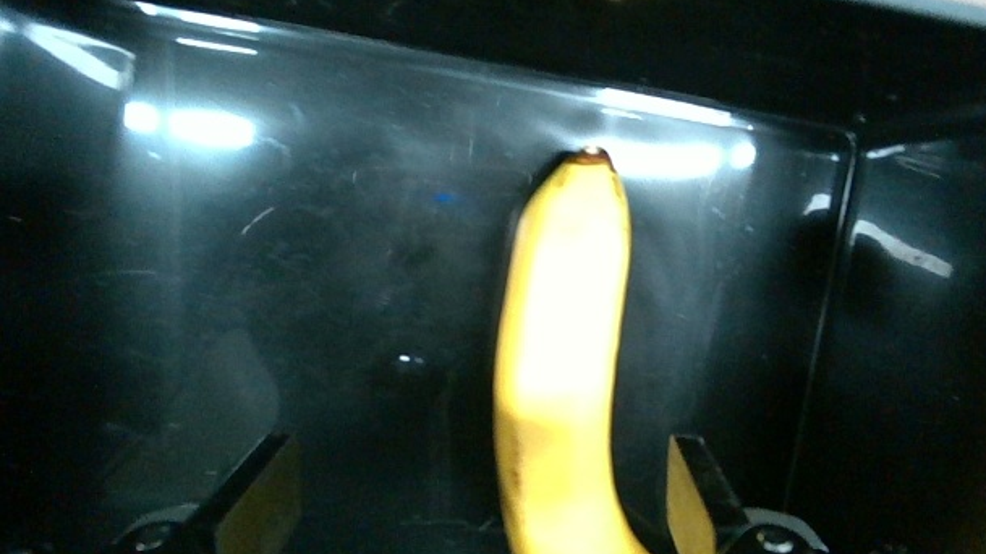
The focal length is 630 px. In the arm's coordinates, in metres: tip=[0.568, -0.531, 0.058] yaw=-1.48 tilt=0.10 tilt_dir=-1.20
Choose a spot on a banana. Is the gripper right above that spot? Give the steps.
Banana: pixel (577, 551)
Spot straight below the gripper: (477, 396)
Gap right in the image ≈ 0.029 m
Gap up in the image ≈ -0.039 m
Image right, in the arm's axes = (cos(yaw), sin(yaw)) = (cos(-1.48), sin(-1.48)) = (0.091, -0.996)
Image up, in the arm's axes = (-sin(yaw), cos(yaw)) = (0.996, 0.091)
Move = gap right × image right + gap up × image up = 0.029 × (0.091, -0.996) + (-0.039) × (0.996, 0.091) = (-0.036, -0.032) m
Goal = tip + move = (0.568, -0.531) + (-0.036, -0.032) = (0.532, -0.563) m
Length of the move = √((-0.036)² + (-0.032)²) = 0.048 m
Lined up (within 0.02 m)? 0.048 ≥ 0.02, so no
